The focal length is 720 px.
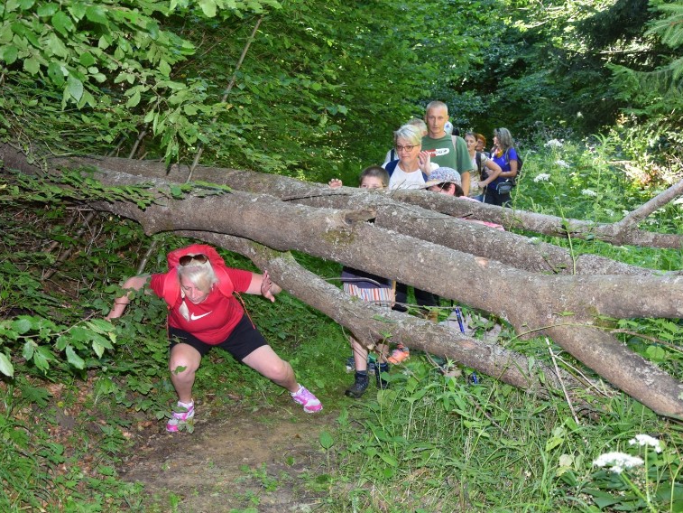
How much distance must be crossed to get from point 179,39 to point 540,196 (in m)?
8.48

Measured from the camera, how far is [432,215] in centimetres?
442

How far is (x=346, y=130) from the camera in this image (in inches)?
404

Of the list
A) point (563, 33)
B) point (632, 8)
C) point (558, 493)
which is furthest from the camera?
point (563, 33)

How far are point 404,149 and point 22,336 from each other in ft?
14.4

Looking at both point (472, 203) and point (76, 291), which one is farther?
point (76, 291)

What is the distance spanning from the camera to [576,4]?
1967 centimetres

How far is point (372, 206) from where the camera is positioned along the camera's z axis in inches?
180

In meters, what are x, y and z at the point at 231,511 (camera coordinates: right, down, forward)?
(-0.66, 1.53, 4.35)

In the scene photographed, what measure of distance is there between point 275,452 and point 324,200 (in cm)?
192

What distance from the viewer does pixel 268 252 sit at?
4.77 m

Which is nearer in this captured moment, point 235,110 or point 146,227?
point 146,227

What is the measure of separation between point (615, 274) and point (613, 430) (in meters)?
0.80

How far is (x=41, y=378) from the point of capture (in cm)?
533

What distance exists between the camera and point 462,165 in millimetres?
7777

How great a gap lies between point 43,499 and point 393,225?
106 inches

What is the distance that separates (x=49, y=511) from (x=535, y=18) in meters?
20.4

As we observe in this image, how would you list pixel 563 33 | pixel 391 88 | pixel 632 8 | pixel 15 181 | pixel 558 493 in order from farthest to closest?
pixel 563 33 → pixel 632 8 → pixel 391 88 → pixel 15 181 → pixel 558 493

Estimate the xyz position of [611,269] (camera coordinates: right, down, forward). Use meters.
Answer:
(1.42, 0.07, 3.78)

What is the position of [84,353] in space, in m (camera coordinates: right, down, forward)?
(-1.63, 0.62, 4.60)

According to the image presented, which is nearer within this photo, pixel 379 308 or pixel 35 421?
pixel 379 308

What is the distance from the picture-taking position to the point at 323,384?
6639 mm

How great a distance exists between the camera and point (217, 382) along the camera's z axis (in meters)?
6.49
